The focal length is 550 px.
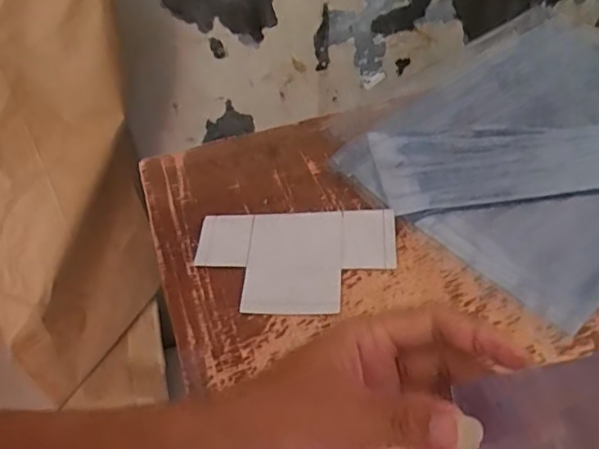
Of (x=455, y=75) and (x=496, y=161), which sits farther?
(x=455, y=75)

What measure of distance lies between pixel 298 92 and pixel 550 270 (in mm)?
663

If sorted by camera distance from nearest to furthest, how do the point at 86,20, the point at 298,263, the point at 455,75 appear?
1. the point at 298,263
2. the point at 455,75
3. the point at 86,20

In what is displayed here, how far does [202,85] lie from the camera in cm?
93.7

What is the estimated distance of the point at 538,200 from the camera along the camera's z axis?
0.485 metres

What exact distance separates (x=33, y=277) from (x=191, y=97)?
39.6cm

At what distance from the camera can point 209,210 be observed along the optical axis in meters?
0.511

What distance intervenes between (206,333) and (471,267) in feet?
0.711

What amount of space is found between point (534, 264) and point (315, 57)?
2.062 ft

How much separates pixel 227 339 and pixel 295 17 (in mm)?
639

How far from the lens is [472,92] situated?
591 millimetres

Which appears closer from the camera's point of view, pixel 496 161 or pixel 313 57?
pixel 496 161

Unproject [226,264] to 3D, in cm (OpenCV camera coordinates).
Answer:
(-6.2, 3.3, 46.6)

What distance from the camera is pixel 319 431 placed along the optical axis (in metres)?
0.257

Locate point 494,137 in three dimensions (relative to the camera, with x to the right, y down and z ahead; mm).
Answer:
(192, -86, 543)

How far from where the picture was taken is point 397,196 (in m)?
0.495

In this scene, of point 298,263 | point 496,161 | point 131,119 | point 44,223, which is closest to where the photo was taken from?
point 298,263

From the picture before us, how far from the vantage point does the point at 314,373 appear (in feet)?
0.903

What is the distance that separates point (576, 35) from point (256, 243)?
50.1 centimetres

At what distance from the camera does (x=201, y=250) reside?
477mm

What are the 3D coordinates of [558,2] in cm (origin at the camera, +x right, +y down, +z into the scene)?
(48.2, -41.4, 102.9)

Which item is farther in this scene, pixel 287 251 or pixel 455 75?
pixel 455 75

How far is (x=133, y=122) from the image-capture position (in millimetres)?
946
